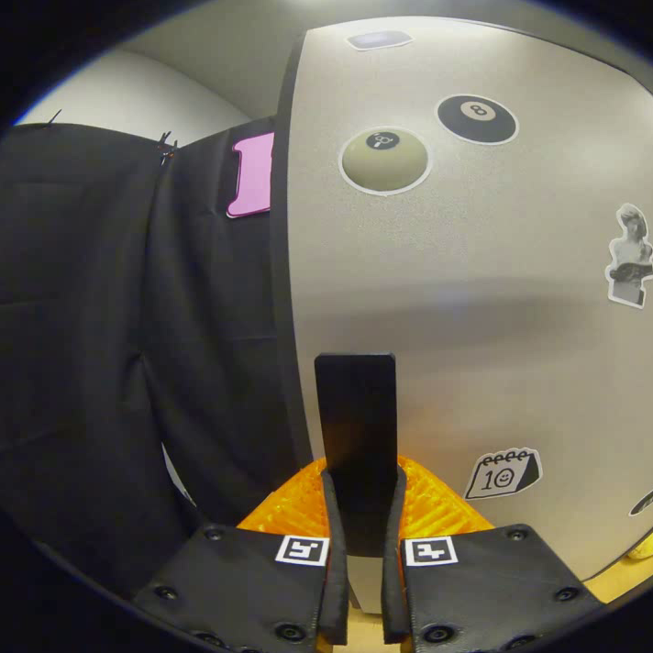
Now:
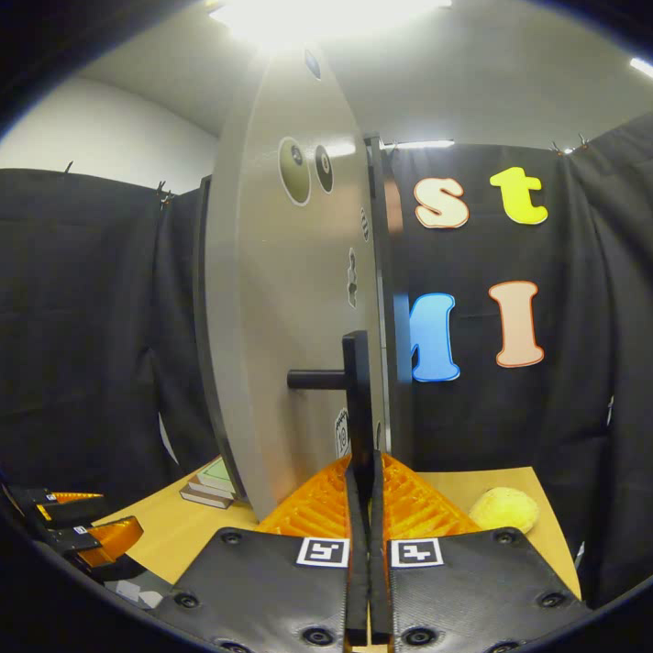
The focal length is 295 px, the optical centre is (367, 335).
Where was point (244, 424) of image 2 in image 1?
moved
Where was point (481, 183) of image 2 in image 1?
hidden
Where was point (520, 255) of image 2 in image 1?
hidden
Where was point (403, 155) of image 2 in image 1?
hidden
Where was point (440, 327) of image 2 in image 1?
hidden
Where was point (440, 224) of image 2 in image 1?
hidden
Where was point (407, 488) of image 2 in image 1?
on the gripper
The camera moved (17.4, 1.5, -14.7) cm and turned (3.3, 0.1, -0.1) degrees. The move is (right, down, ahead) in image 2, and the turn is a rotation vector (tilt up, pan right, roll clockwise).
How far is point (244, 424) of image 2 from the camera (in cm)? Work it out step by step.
Match in image 1: it moved, so can't triangulate
Depth by eye ≈ 10.2 cm
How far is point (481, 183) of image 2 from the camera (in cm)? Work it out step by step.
Match in image 1: hidden, so can't triangulate
Depth by eye ≈ 90.2 cm
